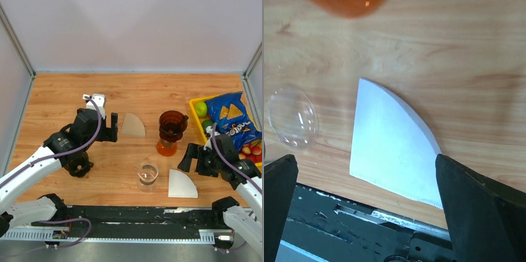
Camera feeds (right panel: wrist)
For the next grasp on the white filter at <391, 147>, shift left or shift right?
=> Right.
Give the depth of the white filter at <391, 147> relative to the camera.
=> 245 millimeters.
